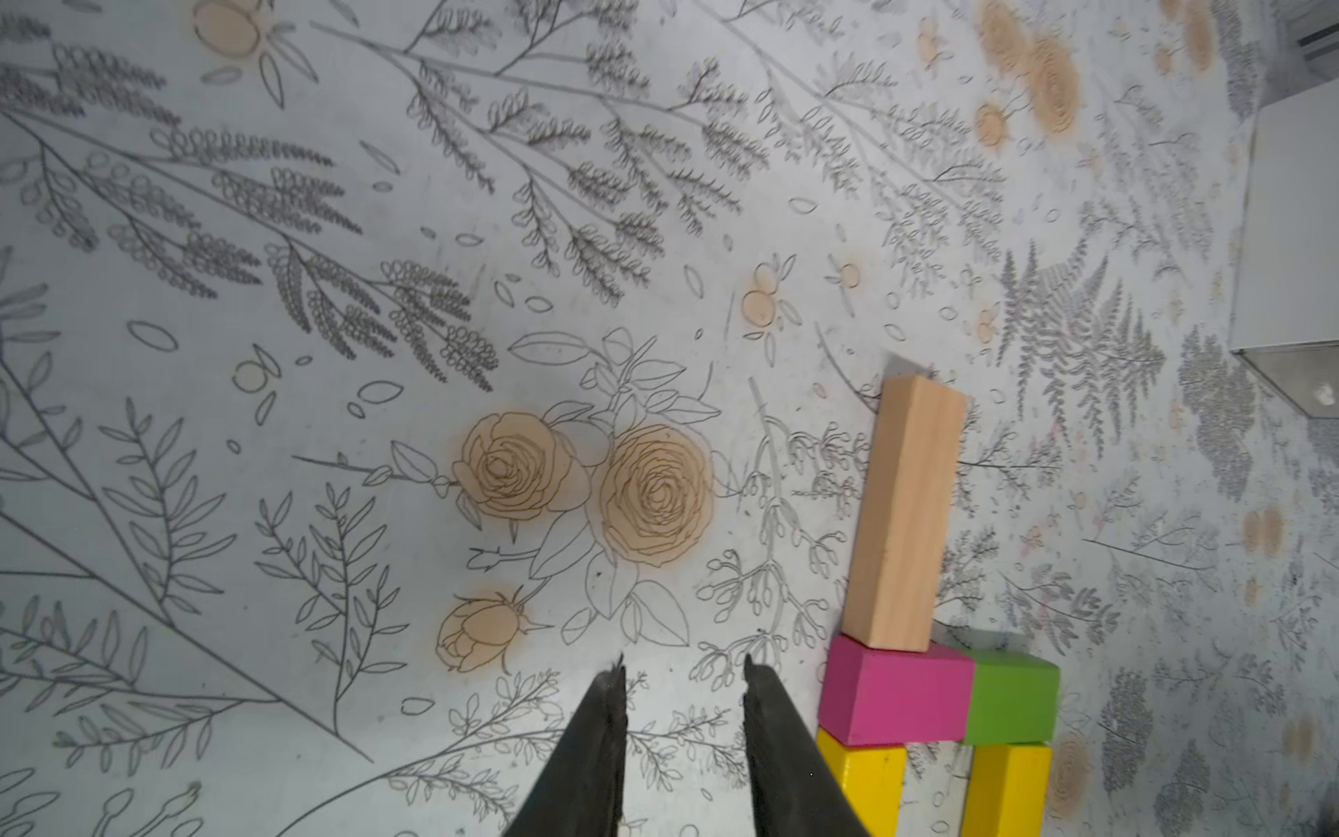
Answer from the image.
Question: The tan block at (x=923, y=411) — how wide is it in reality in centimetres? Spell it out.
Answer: Three centimetres

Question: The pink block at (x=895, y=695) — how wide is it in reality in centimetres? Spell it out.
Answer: Three centimetres

